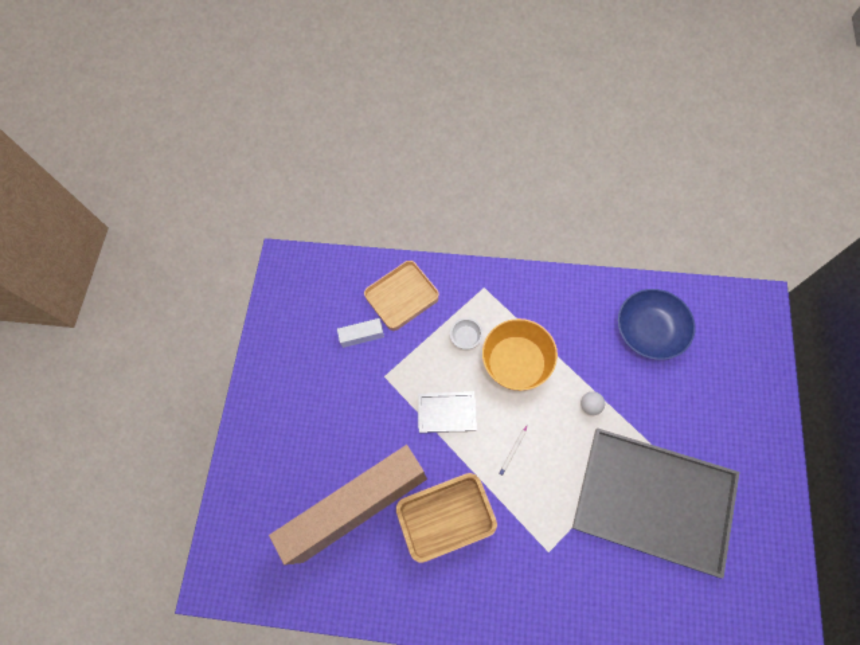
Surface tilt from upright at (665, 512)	90 degrees
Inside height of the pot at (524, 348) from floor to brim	5.1 cm
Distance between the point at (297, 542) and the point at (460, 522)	25.9 cm
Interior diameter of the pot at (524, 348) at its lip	12.0 cm
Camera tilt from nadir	21 degrees
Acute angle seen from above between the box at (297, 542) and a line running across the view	33 degrees
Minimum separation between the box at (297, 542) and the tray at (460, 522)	0.9 cm
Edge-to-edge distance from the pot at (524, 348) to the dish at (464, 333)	1.5 cm
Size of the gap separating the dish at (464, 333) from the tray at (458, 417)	7.4 cm
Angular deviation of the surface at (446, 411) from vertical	90 degrees
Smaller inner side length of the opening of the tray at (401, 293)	9.2 cm
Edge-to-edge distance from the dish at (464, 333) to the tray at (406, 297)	5.7 cm
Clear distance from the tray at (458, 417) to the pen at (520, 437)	6.5 cm
